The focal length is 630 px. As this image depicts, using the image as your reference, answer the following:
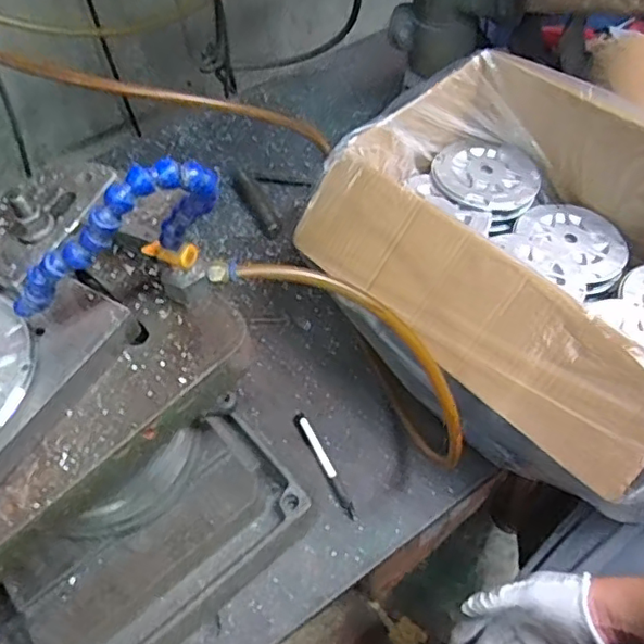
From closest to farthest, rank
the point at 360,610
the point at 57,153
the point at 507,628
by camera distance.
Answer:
the point at 507,628 < the point at 360,610 < the point at 57,153

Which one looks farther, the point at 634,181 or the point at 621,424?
the point at 634,181

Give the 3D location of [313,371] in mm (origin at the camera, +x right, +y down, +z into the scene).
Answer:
(-10, 62, 782)

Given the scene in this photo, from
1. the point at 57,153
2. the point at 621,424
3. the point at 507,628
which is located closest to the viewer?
the point at 621,424

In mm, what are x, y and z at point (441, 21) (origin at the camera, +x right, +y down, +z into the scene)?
(165, -413, 859)

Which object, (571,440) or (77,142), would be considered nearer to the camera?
(571,440)

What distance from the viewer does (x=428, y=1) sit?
0.845 m

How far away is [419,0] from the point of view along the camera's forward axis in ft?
2.787

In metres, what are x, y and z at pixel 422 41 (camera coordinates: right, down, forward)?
(0.148, -0.407, 0.910)

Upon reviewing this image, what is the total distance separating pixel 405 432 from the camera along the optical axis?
2.368ft

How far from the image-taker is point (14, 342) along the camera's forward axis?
0.425 metres

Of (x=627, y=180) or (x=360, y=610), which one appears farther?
(x=360, y=610)

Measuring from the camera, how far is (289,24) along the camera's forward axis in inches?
50.99

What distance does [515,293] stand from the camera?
0.586 metres

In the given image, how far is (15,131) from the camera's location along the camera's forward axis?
1112mm

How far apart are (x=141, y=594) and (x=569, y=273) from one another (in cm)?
56.5

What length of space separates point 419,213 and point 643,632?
42.0cm

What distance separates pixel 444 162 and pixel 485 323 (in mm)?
305

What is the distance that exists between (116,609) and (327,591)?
7.92 inches

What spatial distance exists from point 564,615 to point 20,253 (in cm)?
52.6

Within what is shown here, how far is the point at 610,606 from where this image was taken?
0.528 meters

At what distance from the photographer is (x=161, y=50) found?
1162mm

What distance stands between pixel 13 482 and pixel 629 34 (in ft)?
3.597
